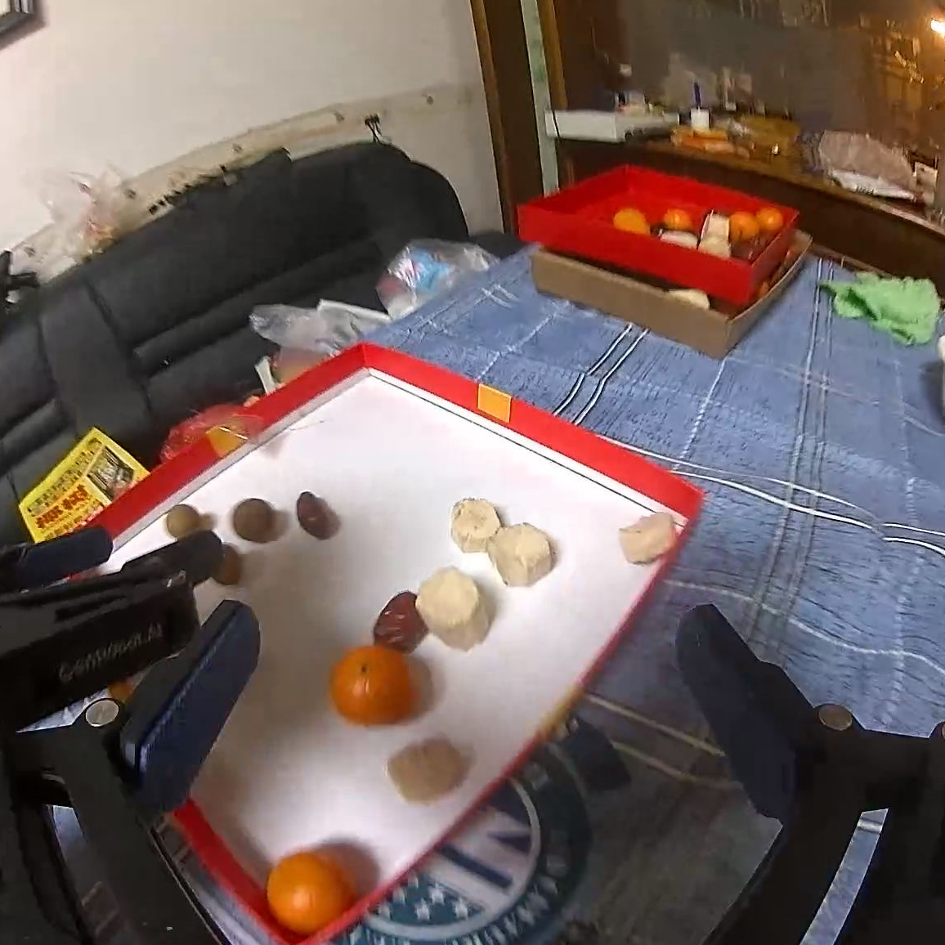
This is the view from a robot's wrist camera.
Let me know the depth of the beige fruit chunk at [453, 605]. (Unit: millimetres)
About 196 mm.
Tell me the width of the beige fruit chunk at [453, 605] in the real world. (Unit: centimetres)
About 2.5 cm.
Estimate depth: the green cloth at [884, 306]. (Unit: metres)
About 0.360 m.
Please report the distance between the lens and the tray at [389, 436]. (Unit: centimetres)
About 31.9 cm.
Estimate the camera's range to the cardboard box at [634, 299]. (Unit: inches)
About 15.2 in.
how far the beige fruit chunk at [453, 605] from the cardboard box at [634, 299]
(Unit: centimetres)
About 31.0 cm.
